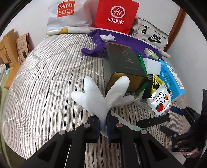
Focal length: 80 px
The estimated depth of the bed at <45, 77> from the camera is 16.2 cm.
Comparing how far the point at <138, 98> and the point at <74, 141> are from the camera, the farther is the point at <138, 98>.
As far as I can tell, the point at <157, 51> is 32.8 cm from the camera.
From the viewpoint of this photo, the point at <94, 149> is 10.9 cm away.
Looking at the point at <53, 141> and the point at <102, 139>, the camera sits closer to the point at <53, 141>.
Seen from the camera, the point at <66, 80> lies at a depth of 16.9 cm.
